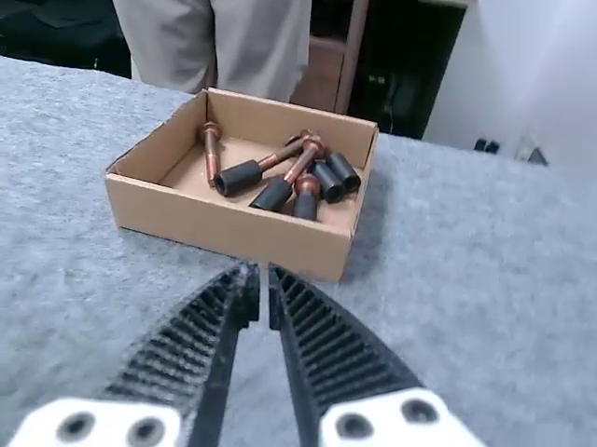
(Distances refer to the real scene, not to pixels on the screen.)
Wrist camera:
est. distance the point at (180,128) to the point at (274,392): 225 millimeters
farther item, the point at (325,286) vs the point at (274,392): the point at (325,286)
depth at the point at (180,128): 342 millimeters
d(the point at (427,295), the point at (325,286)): 61 millimeters
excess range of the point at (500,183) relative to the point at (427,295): 95 millimeters
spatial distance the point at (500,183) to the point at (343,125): 136 millimeters
